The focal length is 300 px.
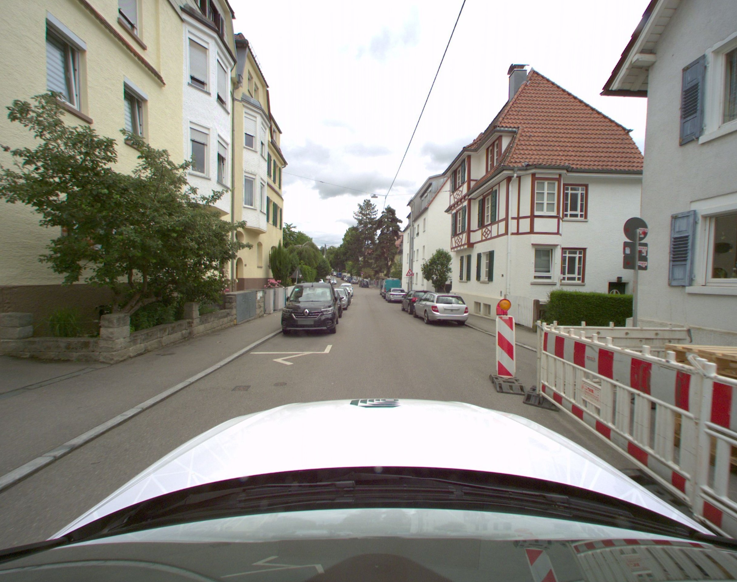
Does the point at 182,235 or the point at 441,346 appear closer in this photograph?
the point at 182,235

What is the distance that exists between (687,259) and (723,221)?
2.18 meters

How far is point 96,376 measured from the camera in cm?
489

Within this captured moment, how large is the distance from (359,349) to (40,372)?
5849 mm

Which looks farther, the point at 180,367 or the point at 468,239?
the point at 468,239

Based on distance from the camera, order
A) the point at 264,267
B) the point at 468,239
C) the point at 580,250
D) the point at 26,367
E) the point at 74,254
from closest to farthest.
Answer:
the point at 26,367 → the point at 74,254 → the point at 580,250 → the point at 468,239 → the point at 264,267

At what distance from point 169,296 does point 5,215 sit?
3578mm

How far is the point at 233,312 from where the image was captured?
10850 millimetres

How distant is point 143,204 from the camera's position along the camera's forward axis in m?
5.31

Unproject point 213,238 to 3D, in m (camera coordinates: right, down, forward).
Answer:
(-3.66, -1.23, 7.02)

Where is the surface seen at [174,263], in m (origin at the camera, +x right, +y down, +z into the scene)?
(-4.33, -0.61, 6.65)

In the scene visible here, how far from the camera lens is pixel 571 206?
13.8 metres

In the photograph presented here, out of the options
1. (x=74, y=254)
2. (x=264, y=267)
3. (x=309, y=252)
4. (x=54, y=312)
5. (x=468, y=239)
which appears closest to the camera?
(x=74, y=254)

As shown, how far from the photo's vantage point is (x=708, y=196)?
5.72 meters

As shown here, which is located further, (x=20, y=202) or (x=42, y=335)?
(x=42, y=335)

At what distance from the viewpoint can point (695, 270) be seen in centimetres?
594

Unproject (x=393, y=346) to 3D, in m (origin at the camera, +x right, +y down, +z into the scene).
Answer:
(0.65, 1.45, 7.80)

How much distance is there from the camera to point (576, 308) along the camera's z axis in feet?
36.6

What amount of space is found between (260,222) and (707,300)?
17.9 m

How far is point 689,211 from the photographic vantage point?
6004 mm

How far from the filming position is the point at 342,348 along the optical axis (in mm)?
7614

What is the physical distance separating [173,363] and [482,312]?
14.4m

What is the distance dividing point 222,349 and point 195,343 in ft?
3.99
